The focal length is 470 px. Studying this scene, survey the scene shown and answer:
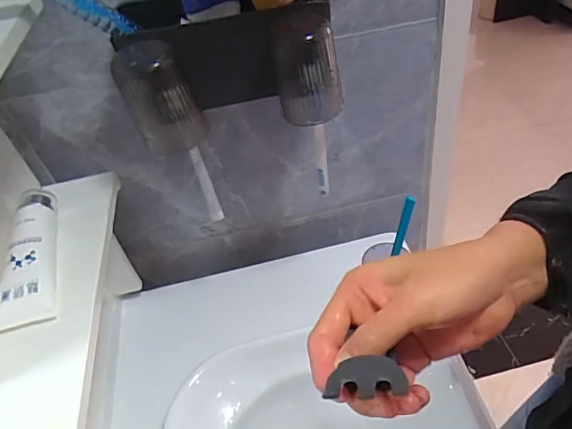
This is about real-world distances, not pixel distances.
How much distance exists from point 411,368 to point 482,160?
1919mm

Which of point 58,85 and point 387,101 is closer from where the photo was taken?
point 58,85

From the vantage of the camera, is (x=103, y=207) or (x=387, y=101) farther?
(x=387, y=101)

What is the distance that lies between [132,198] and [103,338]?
0.207 meters

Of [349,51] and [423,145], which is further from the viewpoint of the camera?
[423,145]

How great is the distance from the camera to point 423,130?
720 millimetres

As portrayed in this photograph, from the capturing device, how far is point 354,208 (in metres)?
0.794

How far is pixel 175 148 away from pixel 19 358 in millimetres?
249

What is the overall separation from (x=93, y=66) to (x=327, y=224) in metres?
0.422

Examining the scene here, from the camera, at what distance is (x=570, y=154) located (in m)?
2.154

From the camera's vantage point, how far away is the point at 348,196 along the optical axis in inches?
30.41

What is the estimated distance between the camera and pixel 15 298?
45.1cm

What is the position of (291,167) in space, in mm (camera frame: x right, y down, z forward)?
(10, -71, 711)

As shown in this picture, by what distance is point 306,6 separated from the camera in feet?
1.530

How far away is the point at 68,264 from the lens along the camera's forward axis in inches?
18.86

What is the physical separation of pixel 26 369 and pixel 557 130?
2.361 metres

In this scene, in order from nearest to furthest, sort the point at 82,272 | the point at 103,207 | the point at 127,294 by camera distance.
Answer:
the point at 82,272
the point at 103,207
the point at 127,294

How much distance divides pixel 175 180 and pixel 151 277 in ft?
0.690

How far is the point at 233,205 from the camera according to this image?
2.425 ft

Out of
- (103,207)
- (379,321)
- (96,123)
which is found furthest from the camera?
(96,123)

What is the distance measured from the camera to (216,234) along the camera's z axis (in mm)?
779

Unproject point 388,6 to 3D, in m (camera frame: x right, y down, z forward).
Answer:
(0.125, -0.254, 0.566)

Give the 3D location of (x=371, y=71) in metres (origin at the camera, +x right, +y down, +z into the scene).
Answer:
(0.116, -0.190, 0.619)
